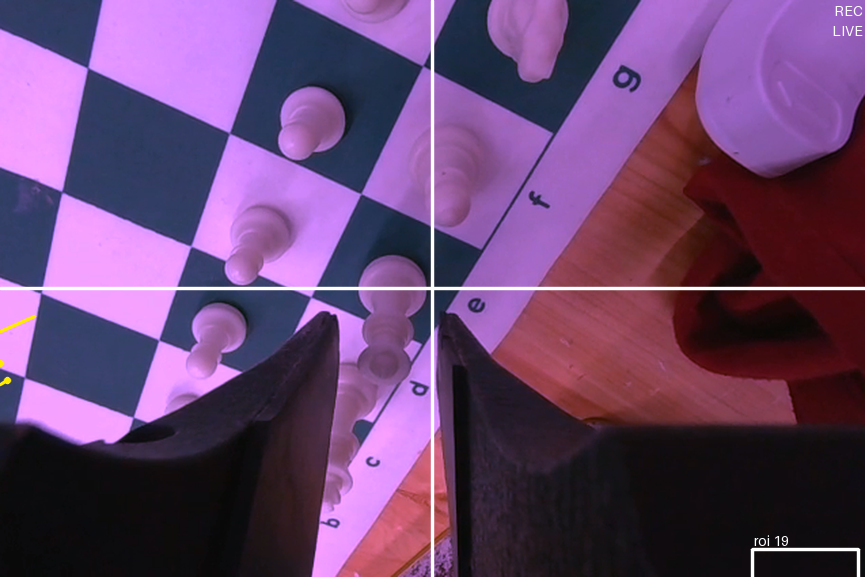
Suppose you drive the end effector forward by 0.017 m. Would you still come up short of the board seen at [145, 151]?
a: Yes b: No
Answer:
a
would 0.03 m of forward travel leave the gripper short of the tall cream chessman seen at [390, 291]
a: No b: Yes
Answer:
a
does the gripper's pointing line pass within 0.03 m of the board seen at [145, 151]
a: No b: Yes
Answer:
a
